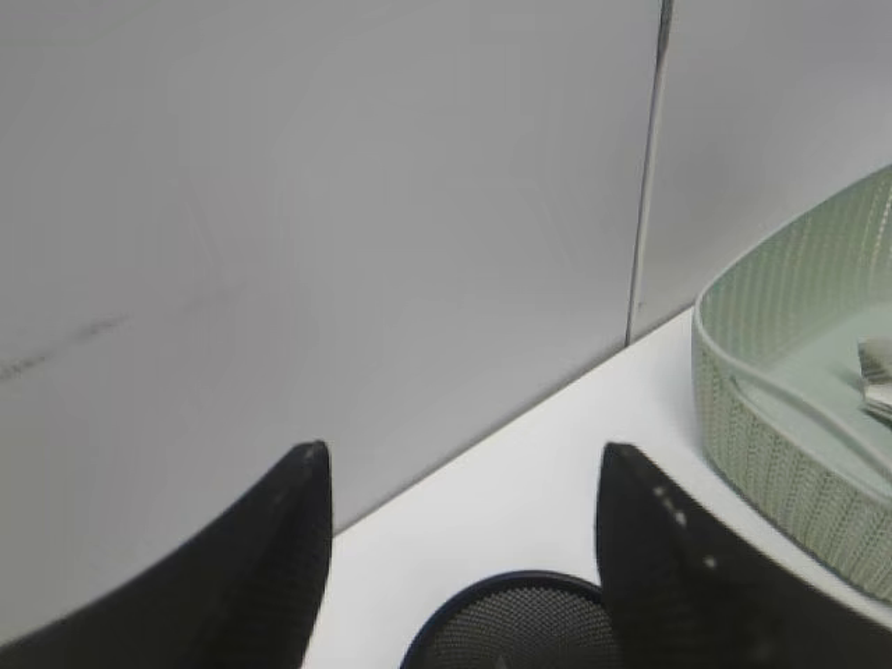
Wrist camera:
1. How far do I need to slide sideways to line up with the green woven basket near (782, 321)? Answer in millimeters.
Best guess: 181 millimeters right.
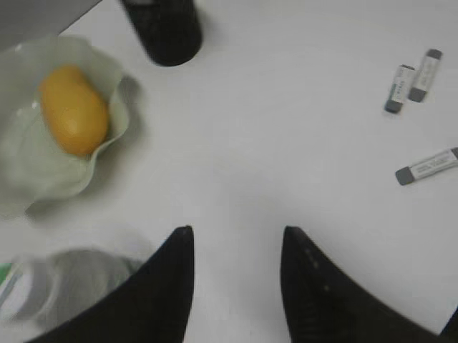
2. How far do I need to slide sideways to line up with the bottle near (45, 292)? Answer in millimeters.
Best guess: 107 millimeters left.
